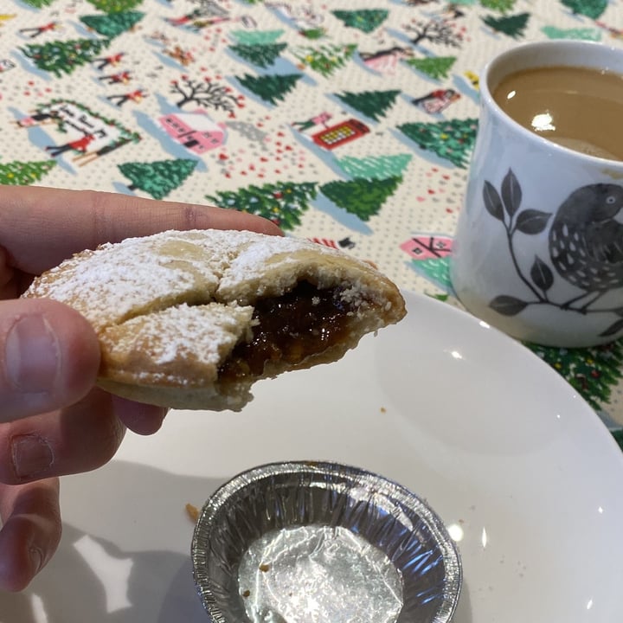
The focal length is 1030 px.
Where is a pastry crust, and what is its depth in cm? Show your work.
Location: (213, 310)
Endpoints: (26, 297), (402, 299)
Apparent size = √((402 - 26)² + (299 - 297)²) = 376 px
True size ≈ 7.3 cm
Distance from the camera = focal length × true size / apparent size = 1030 × 7.3 / 376 = 20.0 cm
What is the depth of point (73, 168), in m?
0.320
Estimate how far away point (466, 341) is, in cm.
26.9
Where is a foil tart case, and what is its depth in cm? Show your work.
Location: (324, 549)
Endpoints: (194, 539), (459, 562)
Apparent size = √((459 - 194)² + (562 - 539)²) = 266 px
True size ≈ 6.2 cm
Distance from the camera = focal length × true size / apparent size = 1030 × 6.2 / 266 = 24.0 cm
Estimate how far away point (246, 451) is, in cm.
25.4
